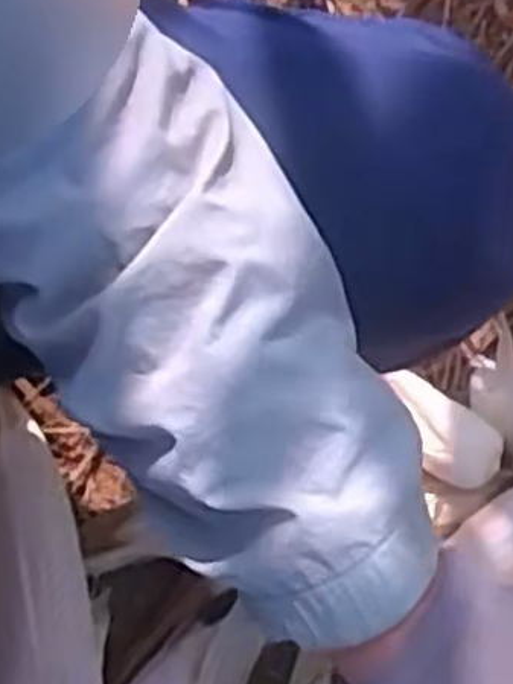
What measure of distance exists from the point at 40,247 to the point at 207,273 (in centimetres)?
4.4

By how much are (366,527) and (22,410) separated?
1.476ft

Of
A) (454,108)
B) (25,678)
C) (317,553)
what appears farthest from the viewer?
(25,678)

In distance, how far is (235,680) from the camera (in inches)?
27.36

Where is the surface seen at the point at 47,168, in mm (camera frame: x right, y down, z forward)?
(-54, -45, 268)

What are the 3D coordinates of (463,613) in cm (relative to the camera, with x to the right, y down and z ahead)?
(5.5, 7.1, 28.1)

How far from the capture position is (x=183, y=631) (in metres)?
0.700

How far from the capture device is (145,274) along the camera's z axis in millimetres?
268

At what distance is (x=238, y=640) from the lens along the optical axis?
70.3 centimetres

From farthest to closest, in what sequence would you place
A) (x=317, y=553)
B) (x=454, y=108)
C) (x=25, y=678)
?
(x=25, y=678)
(x=454, y=108)
(x=317, y=553)

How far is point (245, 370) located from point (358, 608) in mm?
67

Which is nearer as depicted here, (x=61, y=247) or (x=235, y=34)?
(x=61, y=247)

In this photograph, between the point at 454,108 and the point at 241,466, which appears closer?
the point at 241,466

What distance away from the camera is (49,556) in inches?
25.61

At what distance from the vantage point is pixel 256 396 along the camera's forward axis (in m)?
0.265

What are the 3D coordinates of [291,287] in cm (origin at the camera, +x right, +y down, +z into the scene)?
(0.9, -1.5, 27.7)

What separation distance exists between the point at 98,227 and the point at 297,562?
10.0 centimetres

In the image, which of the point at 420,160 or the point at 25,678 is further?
the point at 25,678

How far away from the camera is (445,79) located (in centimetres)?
32.0

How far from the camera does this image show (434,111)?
320mm

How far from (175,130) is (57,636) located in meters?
0.430

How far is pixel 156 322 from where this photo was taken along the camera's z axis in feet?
0.894

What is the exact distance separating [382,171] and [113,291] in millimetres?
104
